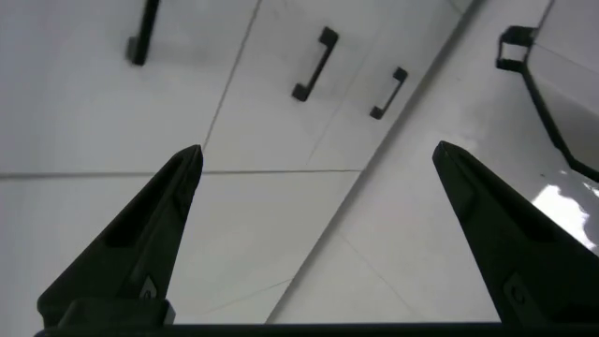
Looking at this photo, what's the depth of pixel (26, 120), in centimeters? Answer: Approx. 26.3 centimeters
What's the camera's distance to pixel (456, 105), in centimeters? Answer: Approx. 68.8 centimeters
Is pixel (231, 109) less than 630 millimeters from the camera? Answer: Yes
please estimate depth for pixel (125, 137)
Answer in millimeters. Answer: Approx. 321 millimeters
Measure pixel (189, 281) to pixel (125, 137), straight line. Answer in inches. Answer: Approx. 12.1 inches
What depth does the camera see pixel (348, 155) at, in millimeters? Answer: Approx. 573 millimeters
